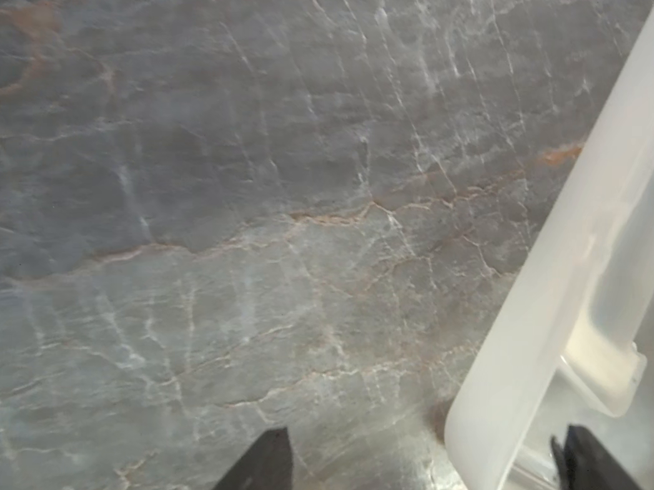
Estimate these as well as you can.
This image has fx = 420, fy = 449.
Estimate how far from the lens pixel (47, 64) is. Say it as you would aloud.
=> fifteen centimetres
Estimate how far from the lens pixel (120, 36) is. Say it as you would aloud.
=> fifteen centimetres
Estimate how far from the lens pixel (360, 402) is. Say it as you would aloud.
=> seventeen centimetres
